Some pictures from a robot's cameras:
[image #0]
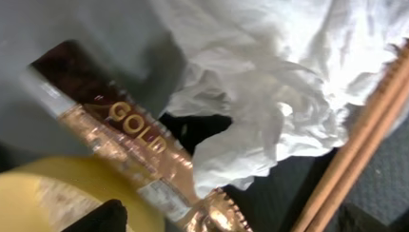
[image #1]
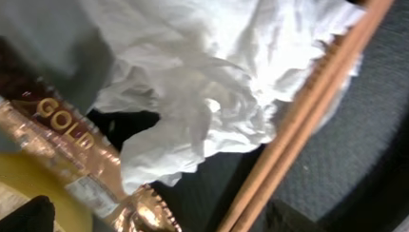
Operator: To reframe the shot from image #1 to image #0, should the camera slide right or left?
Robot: Left.
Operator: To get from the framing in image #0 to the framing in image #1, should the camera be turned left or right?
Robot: Right.
